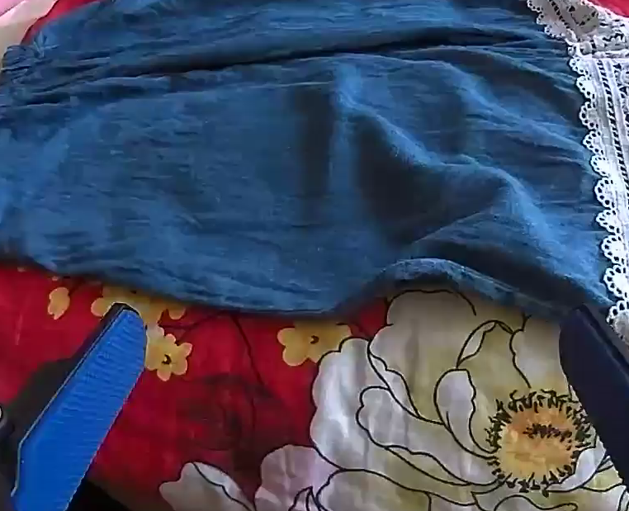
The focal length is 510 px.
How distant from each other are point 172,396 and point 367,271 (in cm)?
10.0

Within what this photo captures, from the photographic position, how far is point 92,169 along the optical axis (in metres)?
0.278

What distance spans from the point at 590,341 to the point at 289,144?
19.5cm

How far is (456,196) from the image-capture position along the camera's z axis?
0.211m

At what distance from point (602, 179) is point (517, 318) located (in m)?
0.090

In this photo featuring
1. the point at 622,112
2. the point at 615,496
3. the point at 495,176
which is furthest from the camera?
the point at 622,112

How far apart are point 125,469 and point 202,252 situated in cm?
10.9

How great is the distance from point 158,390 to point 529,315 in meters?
0.158

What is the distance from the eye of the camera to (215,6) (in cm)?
37.7

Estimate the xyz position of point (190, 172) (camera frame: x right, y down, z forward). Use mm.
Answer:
(-66, -43, 263)

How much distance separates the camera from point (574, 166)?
0.223m

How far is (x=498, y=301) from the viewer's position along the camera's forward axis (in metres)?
0.194

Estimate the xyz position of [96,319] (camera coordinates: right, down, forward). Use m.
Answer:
(-0.106, 0.034, 0.232)

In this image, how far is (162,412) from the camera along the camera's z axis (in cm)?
20.8

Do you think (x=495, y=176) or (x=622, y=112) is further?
(x=622, y=112)

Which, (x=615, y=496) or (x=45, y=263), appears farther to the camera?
(x=45, y=263)

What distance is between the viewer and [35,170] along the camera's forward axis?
0.278 m

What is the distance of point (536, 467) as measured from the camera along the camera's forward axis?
0.550 ft

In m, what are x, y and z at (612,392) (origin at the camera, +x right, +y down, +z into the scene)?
(0.056, 0.029, 0.084)

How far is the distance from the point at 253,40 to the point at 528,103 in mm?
185

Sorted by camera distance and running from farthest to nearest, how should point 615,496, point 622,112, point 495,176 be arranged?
point 622,112 → point 495,176 → point 615,496

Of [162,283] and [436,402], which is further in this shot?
[162,283]

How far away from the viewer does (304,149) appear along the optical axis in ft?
0.837
